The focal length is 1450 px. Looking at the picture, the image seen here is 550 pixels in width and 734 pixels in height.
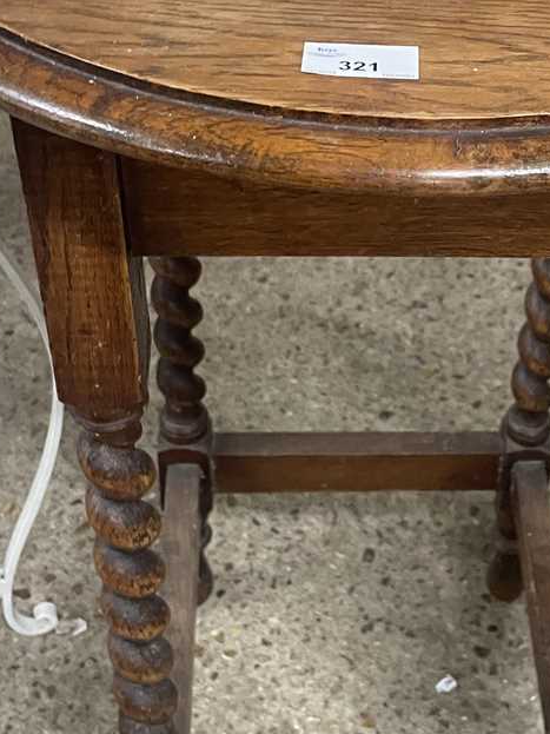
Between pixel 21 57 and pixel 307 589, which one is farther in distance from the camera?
pixel 307 589

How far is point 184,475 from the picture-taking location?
4.62 feet

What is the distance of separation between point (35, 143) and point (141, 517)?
0.30 meters

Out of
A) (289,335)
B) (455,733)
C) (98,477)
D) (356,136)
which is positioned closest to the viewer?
(356,136)

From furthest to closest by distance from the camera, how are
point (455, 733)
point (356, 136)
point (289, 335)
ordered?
point (289, 335) > point (455, 733) > point (356, 136)

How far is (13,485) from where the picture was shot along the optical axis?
166 centimetres

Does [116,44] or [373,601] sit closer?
[116,44]

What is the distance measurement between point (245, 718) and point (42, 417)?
473 millimetres

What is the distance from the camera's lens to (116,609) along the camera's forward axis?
1055 mm

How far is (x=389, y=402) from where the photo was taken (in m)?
1.74

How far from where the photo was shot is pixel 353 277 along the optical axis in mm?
1915

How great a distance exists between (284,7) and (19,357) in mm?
1111

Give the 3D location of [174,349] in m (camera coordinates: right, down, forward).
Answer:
(-0.09, -0.02, 1.37)

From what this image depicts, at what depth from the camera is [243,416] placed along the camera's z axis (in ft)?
5.69

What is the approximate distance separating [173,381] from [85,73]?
665 millimetres

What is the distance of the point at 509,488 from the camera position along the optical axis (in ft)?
4.76

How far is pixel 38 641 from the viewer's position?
1510 millimetres

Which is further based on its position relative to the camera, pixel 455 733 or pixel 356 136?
pixel 455 733

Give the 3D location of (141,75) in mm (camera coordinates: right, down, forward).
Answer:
(-67, -146, 723)

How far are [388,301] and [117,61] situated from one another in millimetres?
1164

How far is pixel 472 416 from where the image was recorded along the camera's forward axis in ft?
5.63

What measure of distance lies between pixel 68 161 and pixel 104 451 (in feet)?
0.77

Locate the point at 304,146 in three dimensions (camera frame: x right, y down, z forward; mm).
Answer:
(14, -106, 690)
